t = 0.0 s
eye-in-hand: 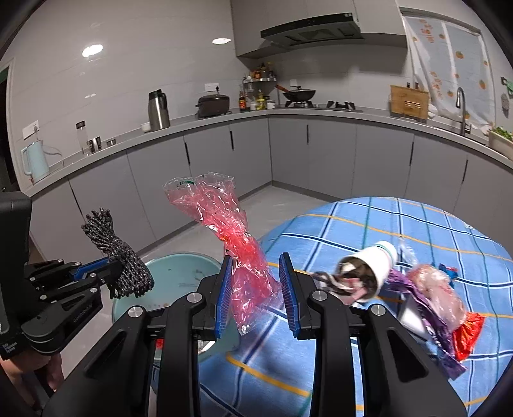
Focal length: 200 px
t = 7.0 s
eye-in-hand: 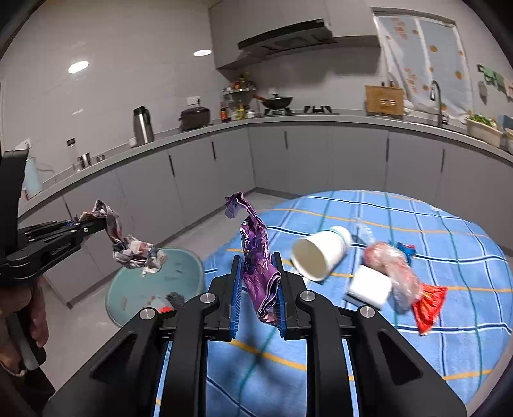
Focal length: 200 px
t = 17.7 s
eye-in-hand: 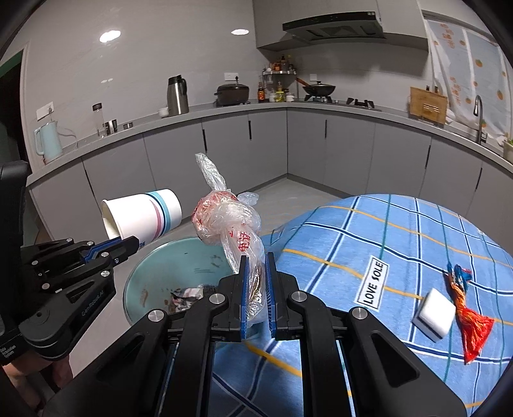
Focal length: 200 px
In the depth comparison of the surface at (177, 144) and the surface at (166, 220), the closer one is the surface at (166, 220).
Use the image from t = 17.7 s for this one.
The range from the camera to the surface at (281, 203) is 161.8cm.
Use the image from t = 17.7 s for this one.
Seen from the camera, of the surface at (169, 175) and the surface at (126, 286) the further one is the surface at (169, 175).
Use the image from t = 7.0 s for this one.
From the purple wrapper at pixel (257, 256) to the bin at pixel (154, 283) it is 42.2cm.
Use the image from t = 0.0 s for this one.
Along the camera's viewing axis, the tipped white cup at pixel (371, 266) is 19.9cm out.
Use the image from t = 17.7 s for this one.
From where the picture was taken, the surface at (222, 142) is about 134.2cm away.
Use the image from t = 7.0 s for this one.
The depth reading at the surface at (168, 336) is 6.3cm.
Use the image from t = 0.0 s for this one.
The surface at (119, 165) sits 92.4cm from the camera.
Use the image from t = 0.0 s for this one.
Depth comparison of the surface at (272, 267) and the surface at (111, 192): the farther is the surface at (111, 192).
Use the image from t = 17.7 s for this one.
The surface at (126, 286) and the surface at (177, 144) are 105.1cm apart.
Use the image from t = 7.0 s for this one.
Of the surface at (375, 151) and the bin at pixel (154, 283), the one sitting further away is the surface at (375, 151).
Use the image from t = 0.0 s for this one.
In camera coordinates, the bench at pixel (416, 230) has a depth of 31.5cm.
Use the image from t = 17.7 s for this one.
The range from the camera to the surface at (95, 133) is 111.5cm.
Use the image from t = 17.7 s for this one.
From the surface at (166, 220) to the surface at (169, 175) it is 107.9cm.
